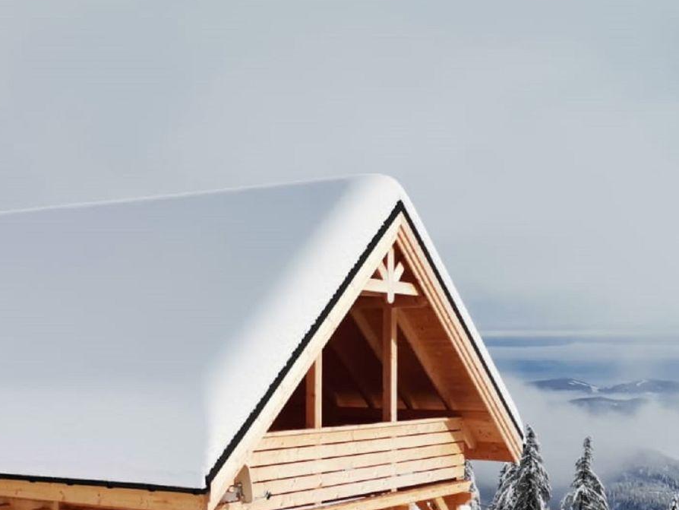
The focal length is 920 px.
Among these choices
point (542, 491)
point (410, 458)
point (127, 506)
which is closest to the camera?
point (127, 506)

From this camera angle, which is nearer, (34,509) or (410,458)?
(34,509)

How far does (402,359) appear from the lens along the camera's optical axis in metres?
16.6

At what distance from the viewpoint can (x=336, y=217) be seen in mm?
13260

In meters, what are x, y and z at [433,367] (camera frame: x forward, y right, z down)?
(16.00, 1.63, 1.98)

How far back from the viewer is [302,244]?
12810 millimetres

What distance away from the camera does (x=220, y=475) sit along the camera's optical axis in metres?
10.0

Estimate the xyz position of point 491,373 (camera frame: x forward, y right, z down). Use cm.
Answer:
(1566, 259, 204)

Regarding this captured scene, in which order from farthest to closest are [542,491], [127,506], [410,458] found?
[542,491] > [410,458] > [127,506]

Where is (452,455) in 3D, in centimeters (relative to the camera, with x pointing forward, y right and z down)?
(1602, 198, 354)

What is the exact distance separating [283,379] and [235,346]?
71 cm

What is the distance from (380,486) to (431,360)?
277cm

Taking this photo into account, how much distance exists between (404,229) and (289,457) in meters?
3.90

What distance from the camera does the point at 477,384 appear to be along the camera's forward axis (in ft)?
50.9

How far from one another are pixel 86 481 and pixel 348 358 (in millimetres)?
7295

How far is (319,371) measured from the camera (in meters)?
12.4

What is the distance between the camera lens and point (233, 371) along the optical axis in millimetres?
10717

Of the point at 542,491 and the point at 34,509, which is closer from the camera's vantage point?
the point at 34,509

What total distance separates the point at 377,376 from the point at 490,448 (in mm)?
2456

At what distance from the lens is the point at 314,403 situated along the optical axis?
1253 centimetres

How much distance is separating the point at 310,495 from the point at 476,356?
14.2 ft

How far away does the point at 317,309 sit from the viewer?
11.8 metres
